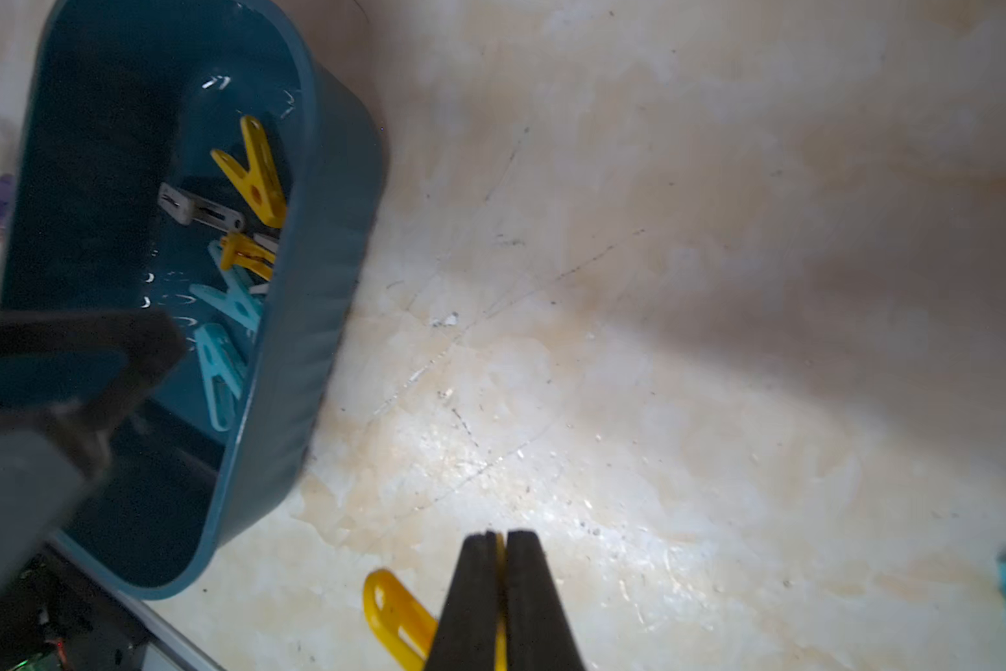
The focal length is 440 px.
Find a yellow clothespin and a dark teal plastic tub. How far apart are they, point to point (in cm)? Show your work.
Yellow clothespin: at (261, 189), depth ≈ 22.3 cm
Dark teal plastic tub: at (170, 52), depth ≈ 22.7 cm
Gap across the image ≈ 8.4 cm
Depth gap = 22.7 - 22.3 = 0.4 cm
Straight-line distance = √(gap across the image² + depth gap²) = √(8.4² + 0.4²) = 8.4 cm
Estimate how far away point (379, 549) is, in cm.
23.0
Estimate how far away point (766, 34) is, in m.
0.167
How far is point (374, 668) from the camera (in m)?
0.234
